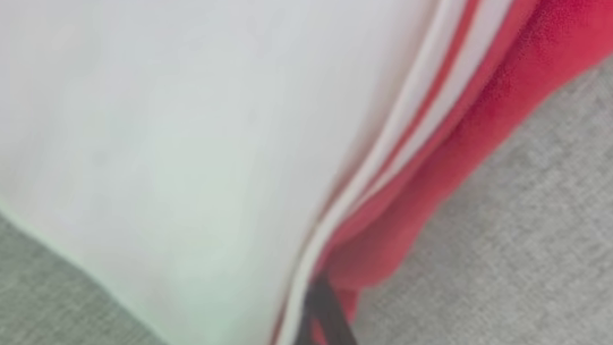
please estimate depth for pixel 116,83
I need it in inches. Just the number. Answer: 3.6
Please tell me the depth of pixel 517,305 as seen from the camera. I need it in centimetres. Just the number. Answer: 11.6
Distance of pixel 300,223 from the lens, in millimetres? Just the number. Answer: 94
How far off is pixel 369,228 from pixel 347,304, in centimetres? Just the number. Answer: 1.9
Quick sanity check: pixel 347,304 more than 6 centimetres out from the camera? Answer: Yes.
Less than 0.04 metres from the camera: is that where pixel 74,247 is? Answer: No.
